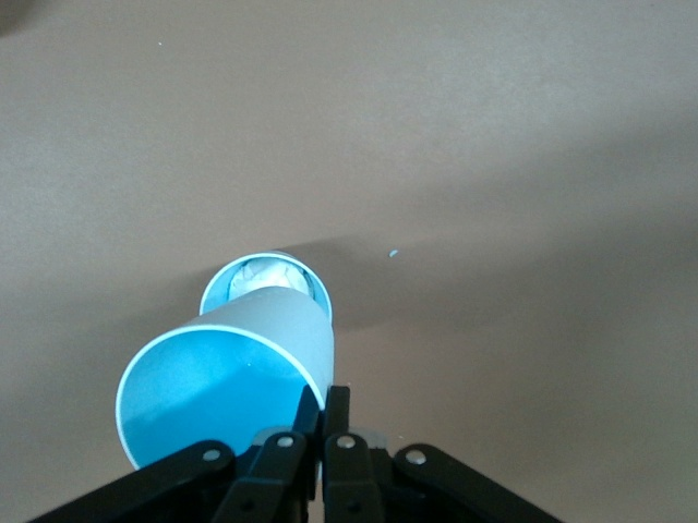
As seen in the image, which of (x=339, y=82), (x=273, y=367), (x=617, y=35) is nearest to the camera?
(x=273, y=367)

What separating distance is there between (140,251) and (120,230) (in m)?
0.020

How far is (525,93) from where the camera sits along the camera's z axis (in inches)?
12.86

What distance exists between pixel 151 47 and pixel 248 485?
300 millimetres

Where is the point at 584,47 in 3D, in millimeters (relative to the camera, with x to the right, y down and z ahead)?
(180, -171, 326)

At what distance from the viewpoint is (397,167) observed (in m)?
0.324

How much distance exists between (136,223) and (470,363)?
0.946 feet

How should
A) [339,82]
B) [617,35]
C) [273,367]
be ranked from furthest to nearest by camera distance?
[617,35]
[339,82]
[273,367]

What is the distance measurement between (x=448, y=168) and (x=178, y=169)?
20.2 cm

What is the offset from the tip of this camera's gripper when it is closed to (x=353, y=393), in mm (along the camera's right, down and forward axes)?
(12, 45, 189)

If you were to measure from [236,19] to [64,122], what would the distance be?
138mm

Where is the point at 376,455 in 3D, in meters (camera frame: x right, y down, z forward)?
(0.007, 0.054, 0.119)

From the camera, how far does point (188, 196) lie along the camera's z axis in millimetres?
307

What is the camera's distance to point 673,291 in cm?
37.9

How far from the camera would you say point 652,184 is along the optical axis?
0.356 m

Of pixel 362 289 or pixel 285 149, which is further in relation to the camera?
pixel 362 289

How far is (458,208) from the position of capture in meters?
0.336

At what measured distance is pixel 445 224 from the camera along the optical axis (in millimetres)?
337

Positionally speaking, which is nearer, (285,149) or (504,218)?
(285,149)

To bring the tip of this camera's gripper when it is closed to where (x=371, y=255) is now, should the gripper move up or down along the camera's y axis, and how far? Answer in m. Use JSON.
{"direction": "up", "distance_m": 0.071}

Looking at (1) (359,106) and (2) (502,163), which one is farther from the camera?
(2) (502,163)

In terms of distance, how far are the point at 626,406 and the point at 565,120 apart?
0.889ft

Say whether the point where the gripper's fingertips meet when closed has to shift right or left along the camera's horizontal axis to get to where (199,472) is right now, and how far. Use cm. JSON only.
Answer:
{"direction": "left", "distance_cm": 2.7}

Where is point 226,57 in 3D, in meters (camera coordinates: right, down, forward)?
(-0.088, -0.146, 0.293)

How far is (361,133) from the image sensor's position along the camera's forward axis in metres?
0.316

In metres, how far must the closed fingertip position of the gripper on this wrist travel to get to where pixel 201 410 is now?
0.058

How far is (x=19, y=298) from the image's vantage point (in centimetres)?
30.5
